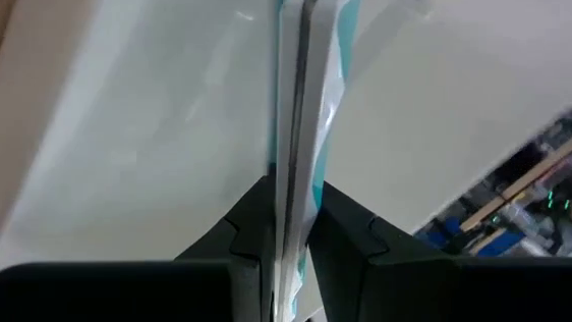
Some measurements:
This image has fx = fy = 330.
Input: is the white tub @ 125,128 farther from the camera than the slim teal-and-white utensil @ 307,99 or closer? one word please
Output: farther
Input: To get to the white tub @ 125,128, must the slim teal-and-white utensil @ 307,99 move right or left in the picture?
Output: left
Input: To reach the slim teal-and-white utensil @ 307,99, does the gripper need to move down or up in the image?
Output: up
